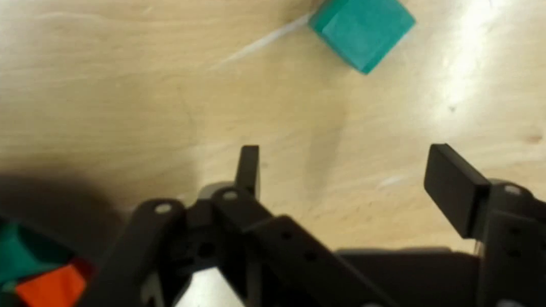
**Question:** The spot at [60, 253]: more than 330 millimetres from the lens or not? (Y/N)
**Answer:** N

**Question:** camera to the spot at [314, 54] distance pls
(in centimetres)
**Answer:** About 18.6 centimetres.

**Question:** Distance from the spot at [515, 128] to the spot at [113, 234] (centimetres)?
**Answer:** About 23.8 centimetres.

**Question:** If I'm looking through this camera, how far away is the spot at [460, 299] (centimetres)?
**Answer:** Somewhere near 7.7 centimetres.

